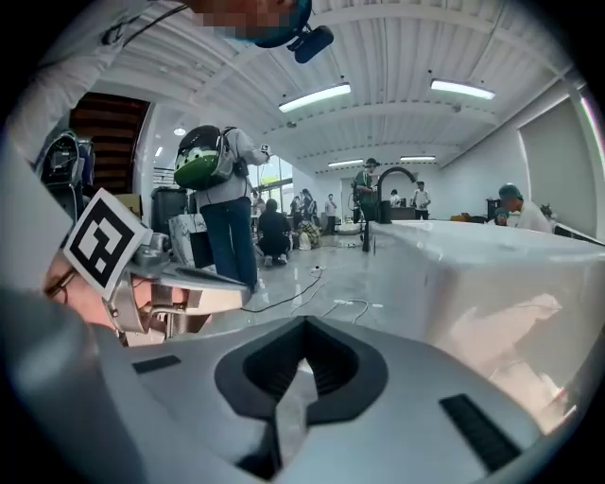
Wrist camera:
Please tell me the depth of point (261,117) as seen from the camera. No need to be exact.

2.3 m

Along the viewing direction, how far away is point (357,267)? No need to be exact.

1.7 m

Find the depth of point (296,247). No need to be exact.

3.2 m

